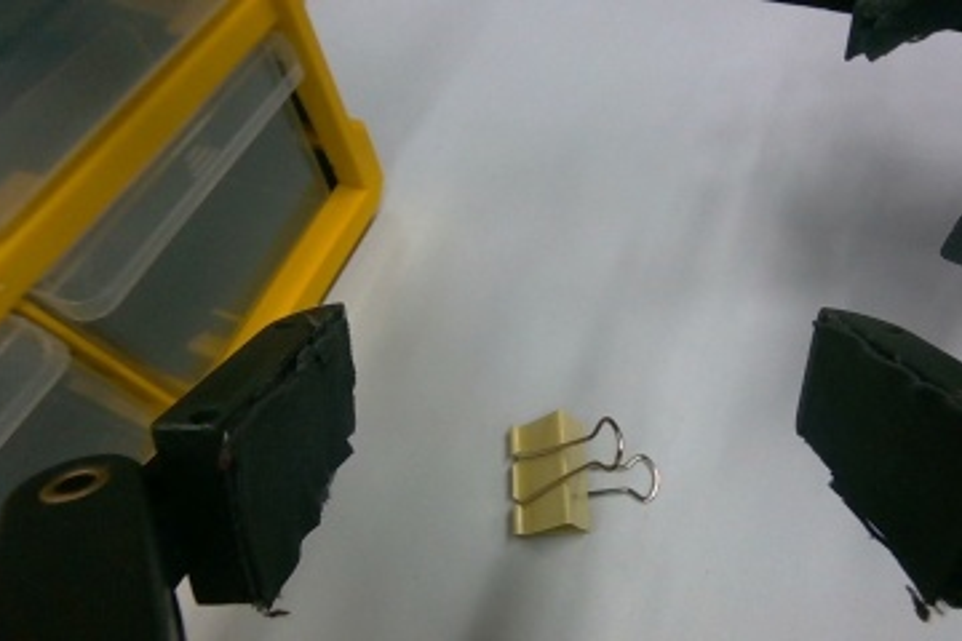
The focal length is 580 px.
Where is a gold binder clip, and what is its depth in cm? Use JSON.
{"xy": [554, 495], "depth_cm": 20.5}
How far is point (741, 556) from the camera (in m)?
0.208
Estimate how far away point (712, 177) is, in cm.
29.4
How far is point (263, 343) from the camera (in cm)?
8.4
